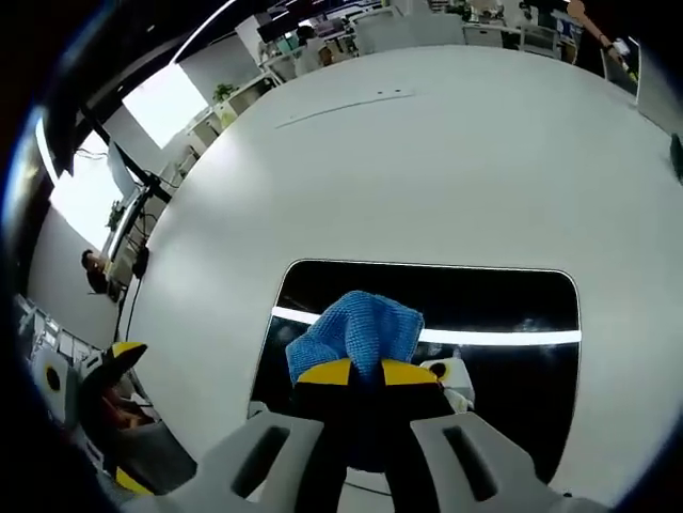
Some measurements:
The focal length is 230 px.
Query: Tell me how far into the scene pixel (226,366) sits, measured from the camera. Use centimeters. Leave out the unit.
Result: 16.9
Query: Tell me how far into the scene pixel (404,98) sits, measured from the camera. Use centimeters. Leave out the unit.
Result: 29.9
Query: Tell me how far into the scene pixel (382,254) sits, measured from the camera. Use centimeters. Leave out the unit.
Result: 17.0
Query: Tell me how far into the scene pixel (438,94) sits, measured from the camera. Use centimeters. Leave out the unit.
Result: 28.0
